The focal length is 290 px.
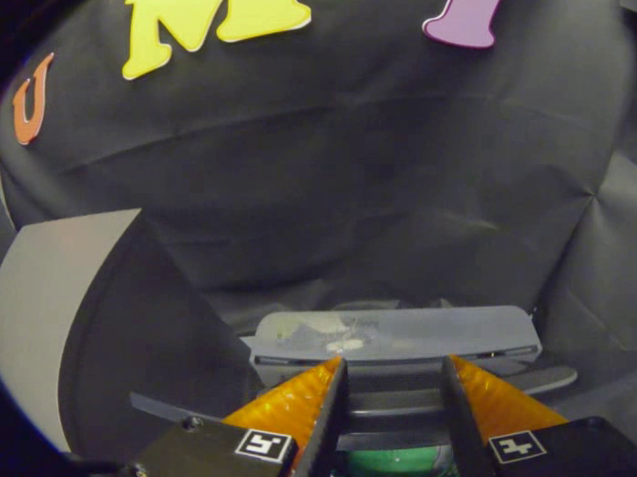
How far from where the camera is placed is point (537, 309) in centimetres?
60.5

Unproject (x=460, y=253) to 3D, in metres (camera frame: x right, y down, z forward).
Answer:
(0.366, 0.044, 0.698)

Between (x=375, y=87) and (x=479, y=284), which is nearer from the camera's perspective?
(x=375, y=87)

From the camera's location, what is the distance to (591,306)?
393mm

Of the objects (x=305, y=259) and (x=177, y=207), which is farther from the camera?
(x=305, y=259)

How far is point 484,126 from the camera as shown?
1.480 feet

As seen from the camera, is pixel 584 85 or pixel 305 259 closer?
pixel 584 85

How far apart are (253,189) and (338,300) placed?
1.960ft

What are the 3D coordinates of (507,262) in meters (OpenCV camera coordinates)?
(0.460, 0.068, 0.615)

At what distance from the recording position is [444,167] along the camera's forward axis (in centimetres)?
55.4

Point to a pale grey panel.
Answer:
[38, 317]

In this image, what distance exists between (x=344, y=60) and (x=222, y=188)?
1.295ft

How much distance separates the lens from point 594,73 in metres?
0.239

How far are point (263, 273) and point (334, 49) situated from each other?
724mm

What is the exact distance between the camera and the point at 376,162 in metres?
0.572

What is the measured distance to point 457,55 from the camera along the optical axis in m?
0.359

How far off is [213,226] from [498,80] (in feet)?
2.393

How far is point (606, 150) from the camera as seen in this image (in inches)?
12.50
